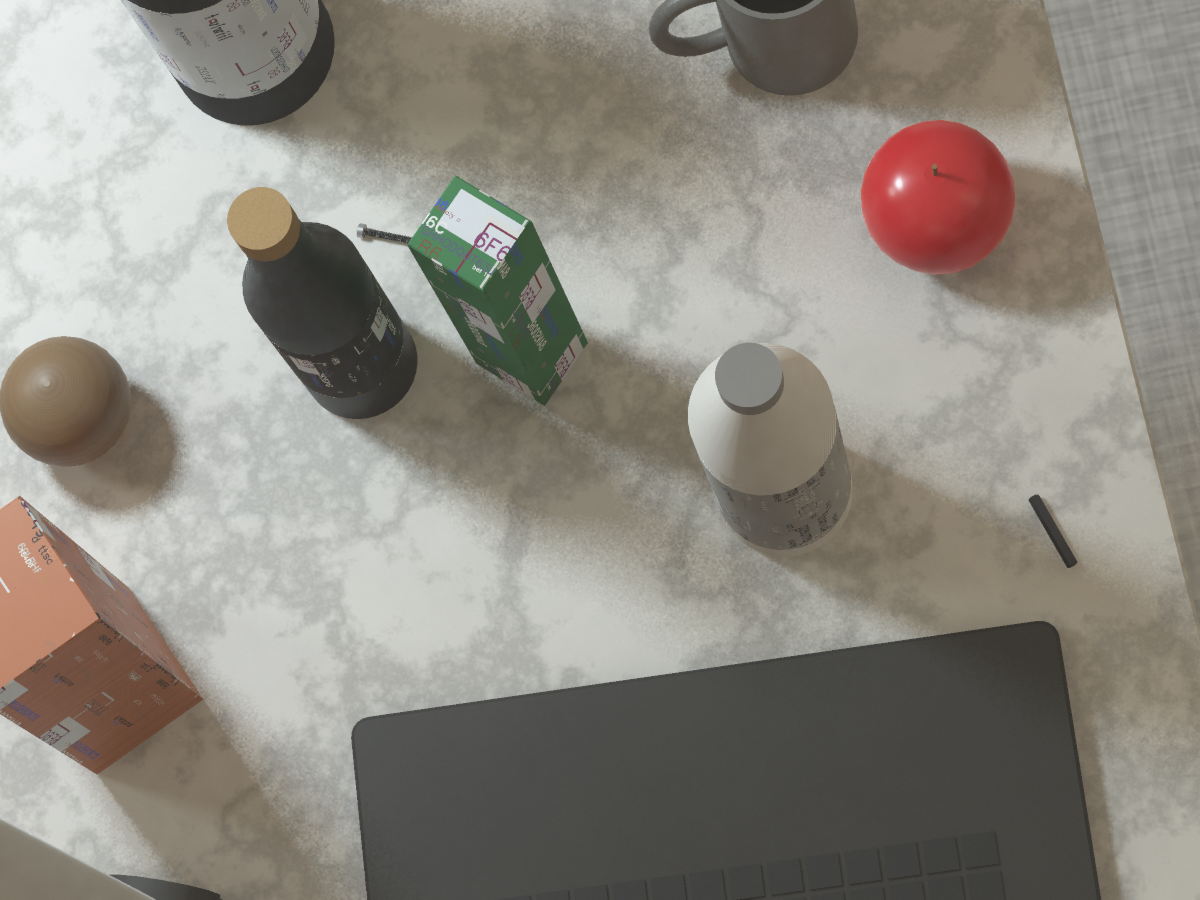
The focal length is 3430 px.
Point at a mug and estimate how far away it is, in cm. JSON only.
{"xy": [770, 40], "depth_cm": 170.7}
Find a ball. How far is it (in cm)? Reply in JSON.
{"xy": [65, 401], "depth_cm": 171.9}
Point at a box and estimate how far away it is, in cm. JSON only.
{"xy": [499, 289], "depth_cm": 158.6}
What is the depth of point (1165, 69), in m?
2.694
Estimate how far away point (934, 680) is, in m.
1.677
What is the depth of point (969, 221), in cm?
168.4
